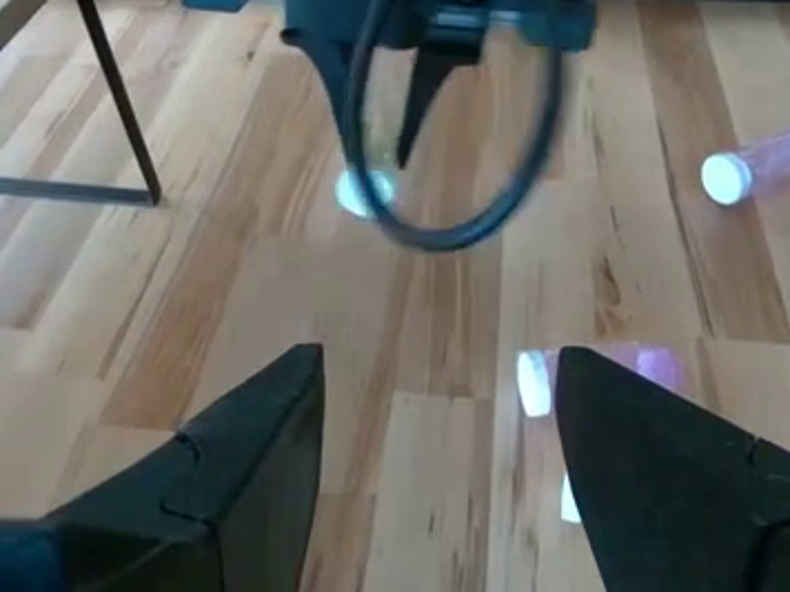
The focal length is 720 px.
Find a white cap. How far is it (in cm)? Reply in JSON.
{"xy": [533, 382], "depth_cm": 29.3}
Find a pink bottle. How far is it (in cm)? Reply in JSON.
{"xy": [746, 171], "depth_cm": 36.1}
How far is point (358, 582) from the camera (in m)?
0.257
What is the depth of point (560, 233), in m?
0.367
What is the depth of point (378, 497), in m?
0.278
